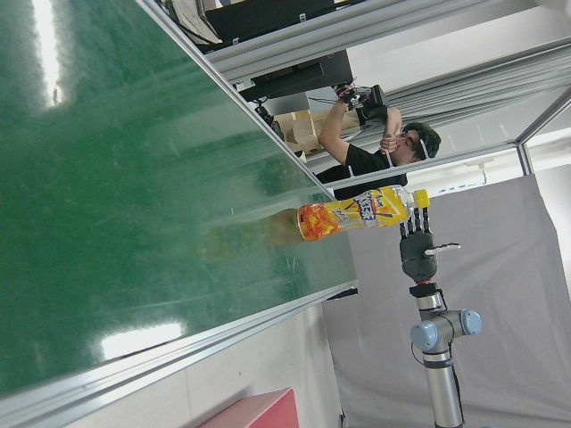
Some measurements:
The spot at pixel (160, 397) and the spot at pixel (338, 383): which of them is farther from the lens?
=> the spot at pixel (338, 383)
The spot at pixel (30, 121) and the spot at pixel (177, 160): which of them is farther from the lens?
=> the spot at pixel (177, 160)
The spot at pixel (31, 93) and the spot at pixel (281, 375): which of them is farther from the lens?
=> the spot at pixel (281, 375)
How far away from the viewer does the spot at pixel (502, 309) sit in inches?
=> 60.4 inches
